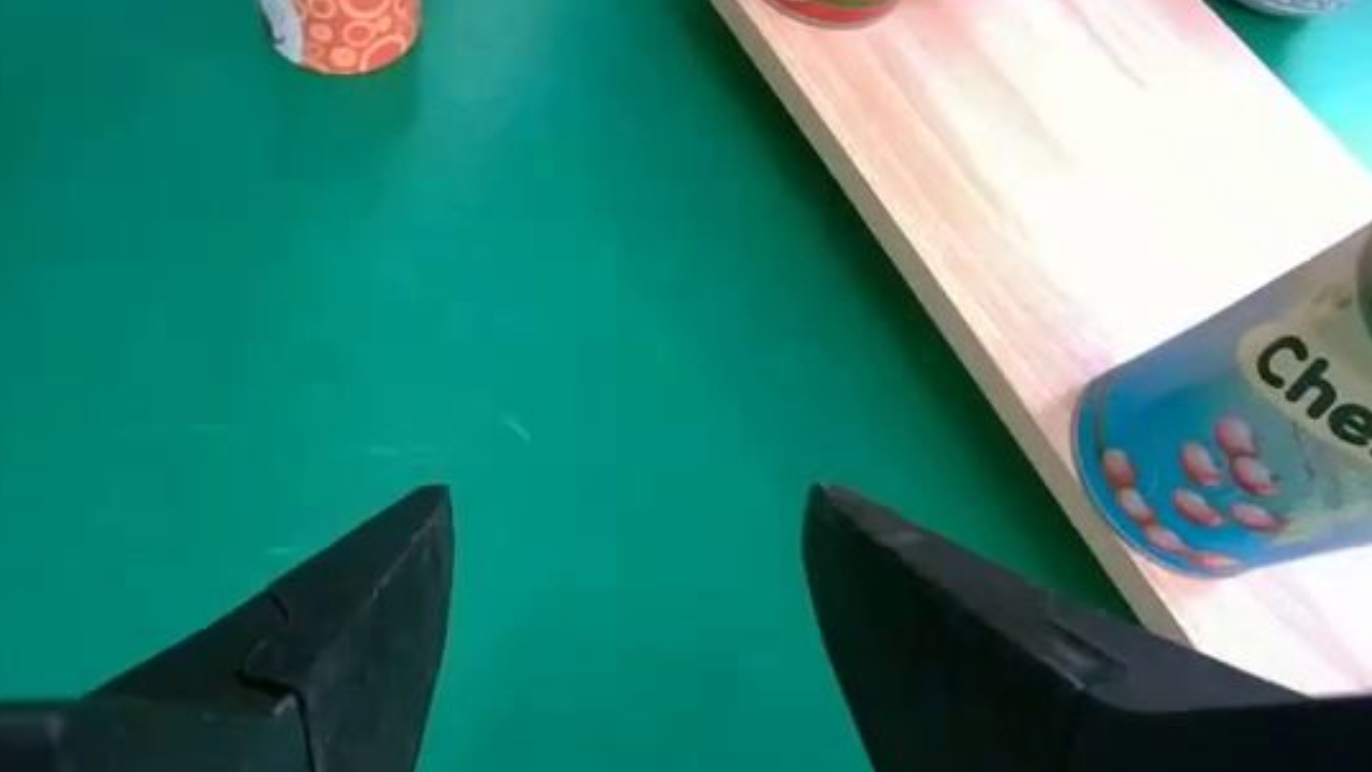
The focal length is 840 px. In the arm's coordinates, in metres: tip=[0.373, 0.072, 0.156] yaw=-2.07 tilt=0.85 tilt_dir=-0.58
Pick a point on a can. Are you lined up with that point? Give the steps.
Can: pixel (1235, 423)
Spot straight below the gripper: (559, 697)
Offset right in the image ≈ 0.153 m
Offset up in the image ≈ 0.051 m
Image right, in the arm's axes = (cos(yaw), sin(yaw)) = (cos(-2.07), sin(-2.07)) = (-0.479, -0.878)
Image up, in the arm's axes = (-sin(yaw), cos(yaw)) = (0.878, -0.479)
Move = offset right × image right + offset up × image up = 0.153 × (-0.479, -0.878) + 0.051 × (0.878, -0.479) = (-0.029, -0.159) m
New position = tip + move = (0.373, 0.072) + (-0.029, -0.159) = (0.344, -0.087) m
Distance to move = √((-0.029)² + (-0.159)²) = 0.162 m
Lined up (within 0.02 m)? 0.162 ≥ 0.02, so no
